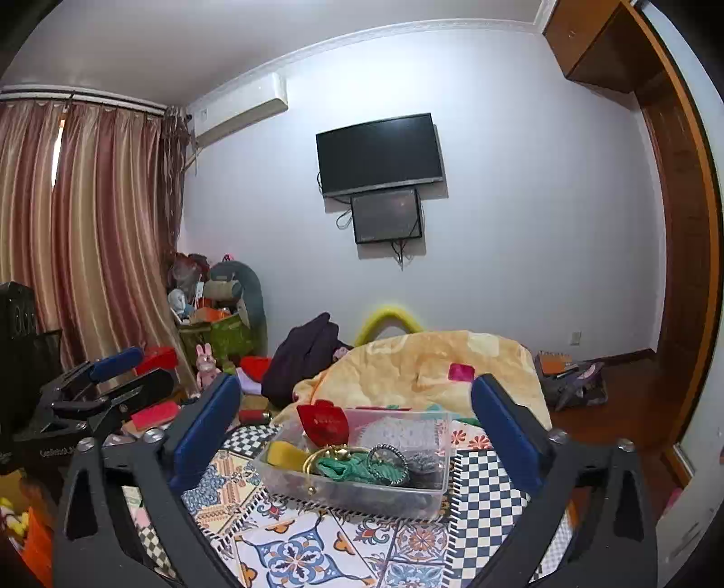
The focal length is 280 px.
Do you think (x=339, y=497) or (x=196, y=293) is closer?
(x=339, y=497)

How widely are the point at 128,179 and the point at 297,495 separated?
83.13 inches

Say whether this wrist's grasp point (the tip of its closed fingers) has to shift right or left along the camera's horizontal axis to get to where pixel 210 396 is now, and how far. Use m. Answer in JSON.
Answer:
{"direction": "left", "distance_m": 0.057}

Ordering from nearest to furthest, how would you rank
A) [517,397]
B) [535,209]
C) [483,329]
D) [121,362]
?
[121,362]
[517,397]
[535,209]
[483,329]

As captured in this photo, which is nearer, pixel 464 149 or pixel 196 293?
pixel 464 149

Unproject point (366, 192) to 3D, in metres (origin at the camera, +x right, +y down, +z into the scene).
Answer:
(0.075, -0.626, 1.548)

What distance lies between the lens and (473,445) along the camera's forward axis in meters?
0.423

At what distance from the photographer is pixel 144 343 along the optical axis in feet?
4.877

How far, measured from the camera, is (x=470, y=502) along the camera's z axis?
0.273 m

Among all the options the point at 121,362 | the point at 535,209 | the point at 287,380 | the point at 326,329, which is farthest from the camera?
the point at 535,209

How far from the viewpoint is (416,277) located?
1.635m

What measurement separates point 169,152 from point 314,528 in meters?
2.498

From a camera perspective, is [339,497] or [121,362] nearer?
[121,362]

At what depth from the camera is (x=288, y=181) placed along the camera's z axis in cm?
171.2

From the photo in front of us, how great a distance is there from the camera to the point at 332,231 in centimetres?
171.4

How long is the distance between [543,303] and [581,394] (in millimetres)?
612

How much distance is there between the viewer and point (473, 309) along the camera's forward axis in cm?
157.7

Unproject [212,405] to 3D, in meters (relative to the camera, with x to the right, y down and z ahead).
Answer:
(-0.053, 0.040, 0.091)

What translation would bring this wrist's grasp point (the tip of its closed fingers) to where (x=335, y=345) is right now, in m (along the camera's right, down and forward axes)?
(-0.075, 0.153, 1.022)

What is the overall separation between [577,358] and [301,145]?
7.695ft

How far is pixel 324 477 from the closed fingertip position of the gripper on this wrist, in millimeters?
241

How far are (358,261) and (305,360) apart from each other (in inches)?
33.57

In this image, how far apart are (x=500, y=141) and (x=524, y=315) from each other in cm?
106.4

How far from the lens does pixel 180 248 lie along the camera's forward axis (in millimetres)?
2007

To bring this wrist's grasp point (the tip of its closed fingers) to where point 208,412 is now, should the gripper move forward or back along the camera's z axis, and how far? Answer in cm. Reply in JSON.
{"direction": "back", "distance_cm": 4.2}

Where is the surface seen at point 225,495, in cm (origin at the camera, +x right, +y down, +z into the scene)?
(-20.4, 31.0, 32.9)

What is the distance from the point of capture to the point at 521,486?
6.7 cm
